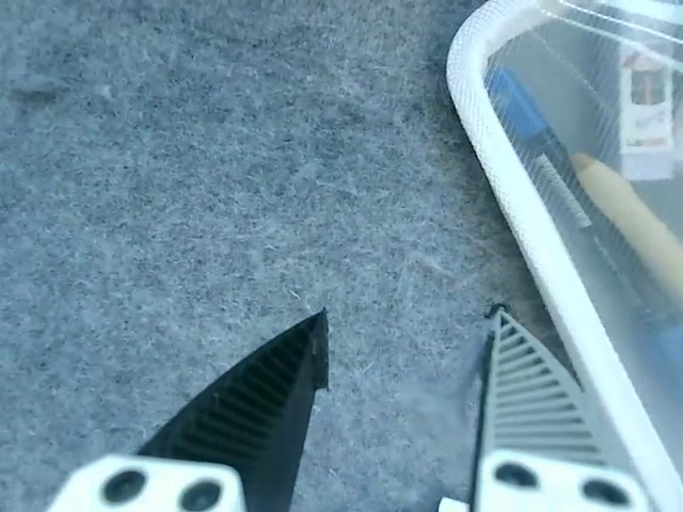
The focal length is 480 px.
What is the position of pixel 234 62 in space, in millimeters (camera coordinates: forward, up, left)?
(178, 70, 38)

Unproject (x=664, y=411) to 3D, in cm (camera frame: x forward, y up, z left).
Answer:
(17.7, -5.8, -11.9)

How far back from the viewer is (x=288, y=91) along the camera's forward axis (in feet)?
0.586

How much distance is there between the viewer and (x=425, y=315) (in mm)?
181

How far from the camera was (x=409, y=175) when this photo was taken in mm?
179

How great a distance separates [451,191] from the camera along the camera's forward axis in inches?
7.02

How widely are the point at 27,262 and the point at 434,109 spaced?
6.50 inches

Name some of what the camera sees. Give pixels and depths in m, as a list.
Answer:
- small eraser (647, 107): 0.173 m

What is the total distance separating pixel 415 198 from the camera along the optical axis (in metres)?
0.179

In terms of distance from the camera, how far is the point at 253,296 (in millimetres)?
184

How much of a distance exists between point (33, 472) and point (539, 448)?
198 mm

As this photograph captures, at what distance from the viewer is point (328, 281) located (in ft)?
0.599

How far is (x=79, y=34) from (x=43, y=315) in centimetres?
10.7

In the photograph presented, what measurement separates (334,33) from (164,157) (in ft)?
0.255

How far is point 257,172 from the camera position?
181mm

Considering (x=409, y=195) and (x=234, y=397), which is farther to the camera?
(x=409, y=195)

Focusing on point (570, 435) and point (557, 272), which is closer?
point (570, 435)

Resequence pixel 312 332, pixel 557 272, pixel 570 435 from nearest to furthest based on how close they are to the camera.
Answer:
pixel 570 435
pixel 312 332
pixel 557 272
